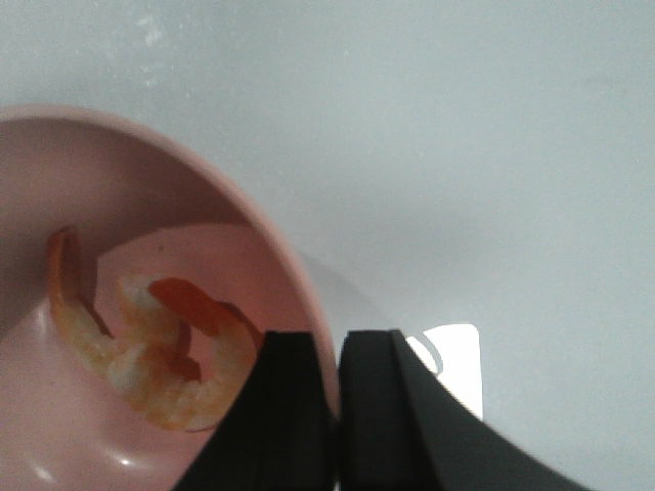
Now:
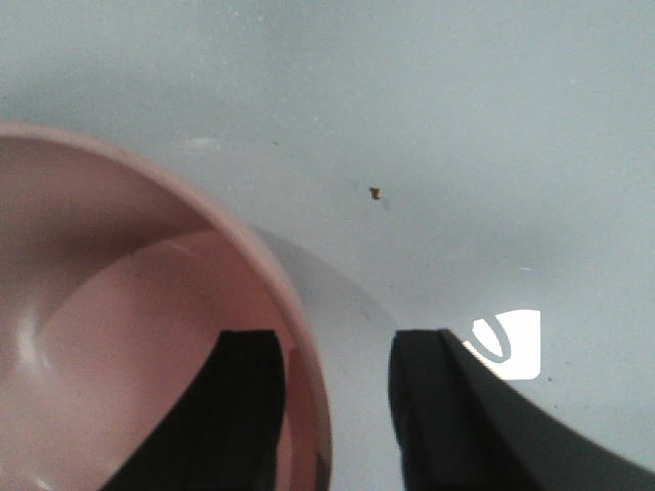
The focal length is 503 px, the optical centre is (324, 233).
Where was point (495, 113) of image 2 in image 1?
[407, 285]
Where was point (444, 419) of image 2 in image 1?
on the gripper
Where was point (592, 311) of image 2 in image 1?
hidden
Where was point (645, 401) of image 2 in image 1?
out of view
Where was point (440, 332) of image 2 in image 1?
on the gripper
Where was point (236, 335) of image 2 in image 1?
on the gripper
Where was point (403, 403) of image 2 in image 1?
on the gripper
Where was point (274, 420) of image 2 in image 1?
on the gripper
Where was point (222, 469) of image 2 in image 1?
on the gripper
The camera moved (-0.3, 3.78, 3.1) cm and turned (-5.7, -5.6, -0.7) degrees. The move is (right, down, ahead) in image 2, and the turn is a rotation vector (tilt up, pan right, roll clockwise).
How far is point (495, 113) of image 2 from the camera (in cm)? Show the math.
Match in image 1: (407, 285)
Lens distortion: small
Without the rotation = (407, 285) rotated by (5.7, 5.6, 0.7) degrees = (458, 237)
Parallax in y = 237 - 113 = 124 px
Pixels from centre = 237 - 233 = 4 px
Depth = (focal length × move down - pixels from centre × move ahead) / parallax = (503 × 3.78 - 4 × 3.1) / 124 = (1901.34 - 12.4) / 124 = 1888.94 / 124 = 15.2 cm
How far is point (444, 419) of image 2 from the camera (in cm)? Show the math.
Match in image 1: it moves with the camera, so can't triangulate
Depth by eye ≈ 8.2 cm
